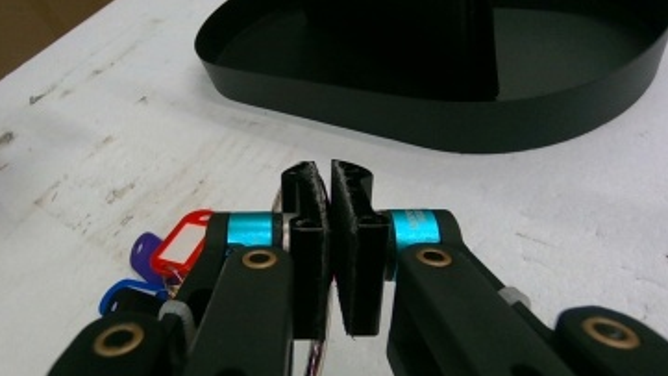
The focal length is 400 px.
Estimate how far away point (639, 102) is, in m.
0.182
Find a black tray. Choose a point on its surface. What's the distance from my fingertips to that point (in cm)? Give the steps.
Where the fingertips would meet: pixel (322, 241), depth ≈ 11.2 cm
Black tray: pixel (311, 62), depth ≈ 29.5 cm
Forward = object depth − fingertip depth = 29.5 − 11.2 = 18.3 cm
Right of the fingertips ≈ 0.7 cm
Down from the fingertips ≈ -12.1 cm
Total distance = √(forward² + right² + down²) = √(18.3² + 0.7² + (-12.1)²) = 21.9 cm
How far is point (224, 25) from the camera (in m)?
0.345
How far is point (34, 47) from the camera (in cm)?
161.0
